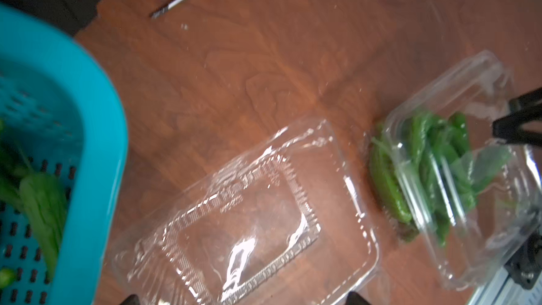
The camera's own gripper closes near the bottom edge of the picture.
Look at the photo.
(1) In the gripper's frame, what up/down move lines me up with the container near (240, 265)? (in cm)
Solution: 7.2 cm down
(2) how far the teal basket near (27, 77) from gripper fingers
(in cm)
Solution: 12.2 cm
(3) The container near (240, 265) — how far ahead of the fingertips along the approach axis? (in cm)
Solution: 8.1 cm
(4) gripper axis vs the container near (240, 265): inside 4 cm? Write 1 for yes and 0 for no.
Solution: 0
